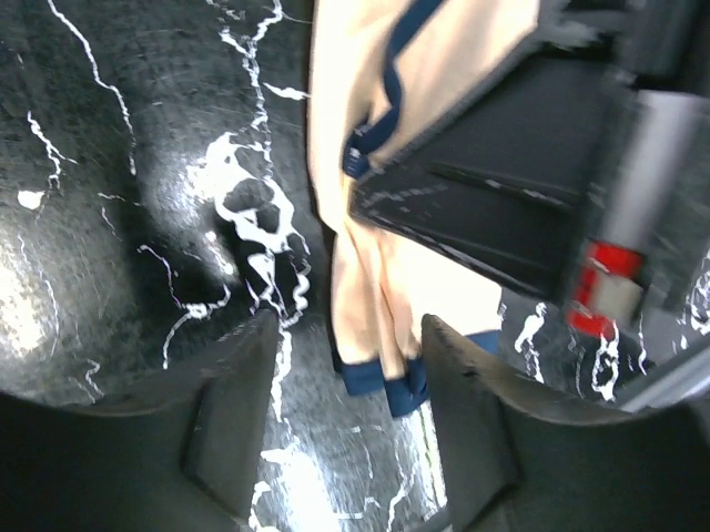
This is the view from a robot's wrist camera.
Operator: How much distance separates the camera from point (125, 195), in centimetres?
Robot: 13.2 centimetres.
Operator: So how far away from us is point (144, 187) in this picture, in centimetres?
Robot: 13.4 centimetres.
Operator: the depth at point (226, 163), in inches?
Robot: 5.6 inches.
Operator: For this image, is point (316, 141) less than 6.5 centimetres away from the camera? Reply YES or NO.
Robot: NO.
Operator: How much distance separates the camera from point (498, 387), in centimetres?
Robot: 8.5 centimetres.
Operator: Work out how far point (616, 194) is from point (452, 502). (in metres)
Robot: 0.082 metres.
